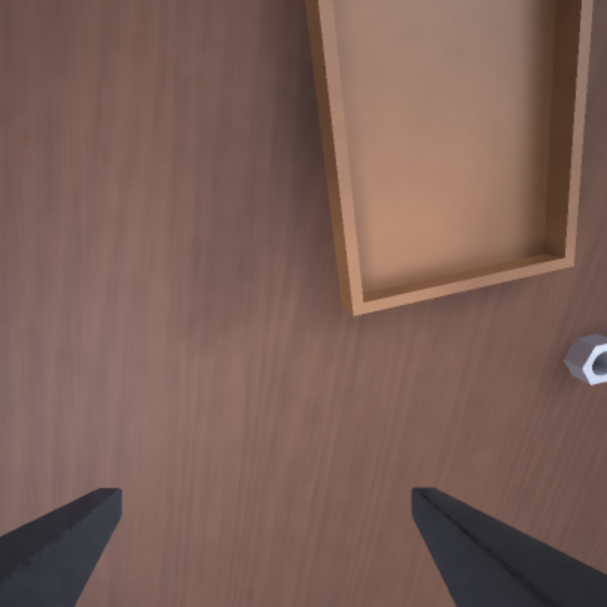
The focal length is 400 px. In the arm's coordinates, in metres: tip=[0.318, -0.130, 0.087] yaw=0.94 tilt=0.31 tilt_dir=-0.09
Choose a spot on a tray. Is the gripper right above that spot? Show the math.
Tray: at (450, 113)
Going straight down, the gripper lands at: (245, 395)
Offset right in the picture ≈ 0.074 m
Offset up in the picture ≈ 0.106 m
Picture right, in the arm's axes = (cos(yaw), sin(yaw)) = (cos(0.94), sin(0.94)) = (0.590, 0.808)
Picture up, in the arm's axes = (-sin(yaw), cos(yaw)) = (-0.808, 0.590)
Move = offset right · picture right + offset up · picture up = 0.074 · (0.590, 0.808) + 0.106 · (-0.808, 0.590) = (-0.042, 0.122) m
New position = tip + move = (0.318, -0.130) + (-0.042, 0.122) = (0.276, -0.008) m
Length of the move = √((-0.042)² + 0.122²) = 0.129 m
Lined up (within 0.02 m)? 0.129 ≥ 0.02, so no
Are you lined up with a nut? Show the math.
Nut: at (588, 351)
Going straight down, the gripper lands at: (245, 395)
Offset right in the picture ≈ 0.152 m
Offset up in the picture ≈ 0.012 m
Picture right, in the arm's axes = (cos(yaw), sin(yaw)) = (cos(0.94), sin(0.94)) = (0.590, 0.808)
Picture up, in the arm's axes = (-sin(yaw), cos(yaw)) = (-0.808, 0.590)
Move = offset right · picture right + offset up · picture up = 0.152 · (0.590, 0.808) + 0.012 · (-0.808, 0.590) = (0.080, 0.130) m
New position = tip + move = (0.318, -0.130) + (0.080, 0.130) = (0.398, 0.000) m
Length of the move = √(0.080² + 0.130²) = 0.153 m
Lined up (within 0.02 m)? 0.153 ≥ 0.02, so no
